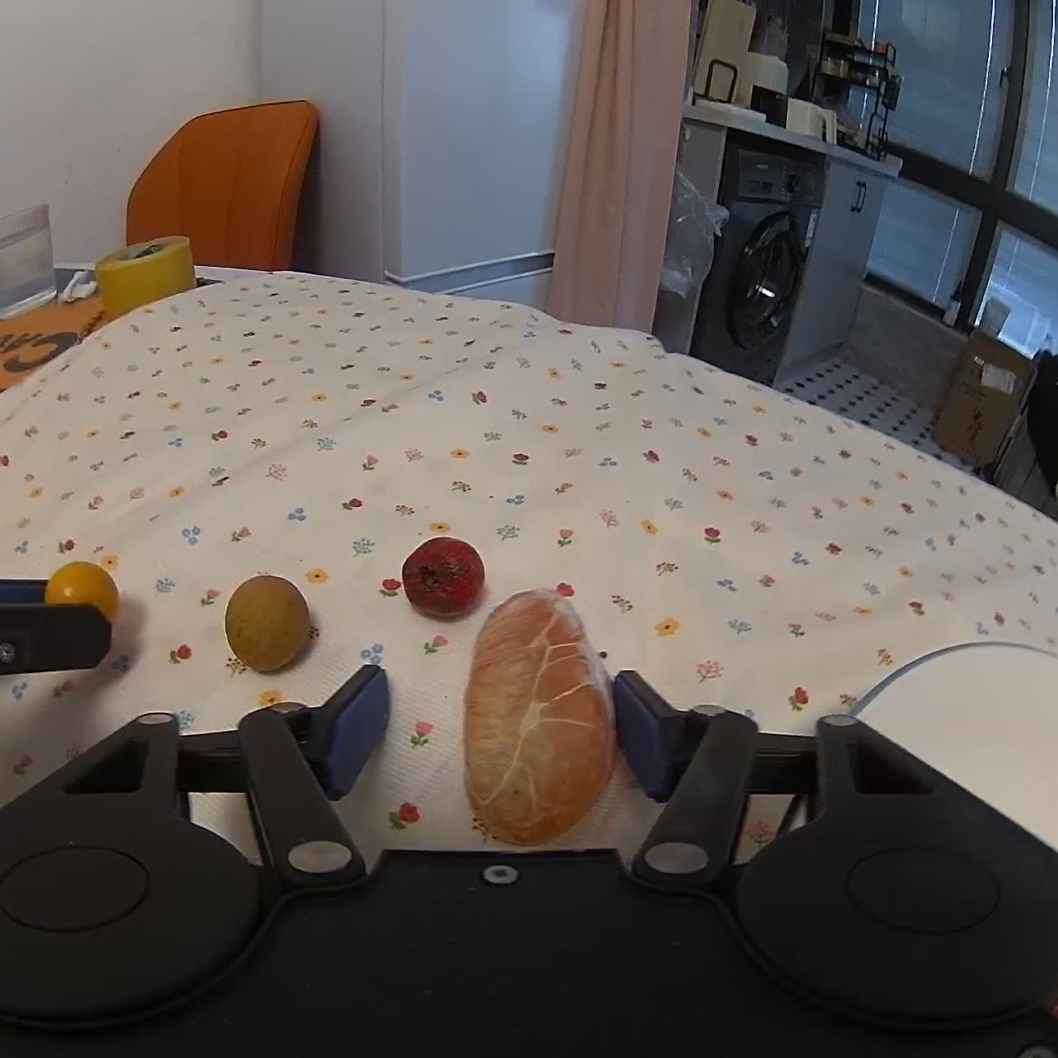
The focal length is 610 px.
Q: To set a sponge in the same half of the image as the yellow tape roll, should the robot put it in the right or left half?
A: Left.
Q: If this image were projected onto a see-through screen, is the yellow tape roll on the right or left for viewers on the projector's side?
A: Left.
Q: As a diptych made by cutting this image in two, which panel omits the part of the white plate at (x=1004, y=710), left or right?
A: Left.
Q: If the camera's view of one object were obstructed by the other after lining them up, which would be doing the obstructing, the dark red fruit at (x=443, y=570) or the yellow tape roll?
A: The dark red fruit.
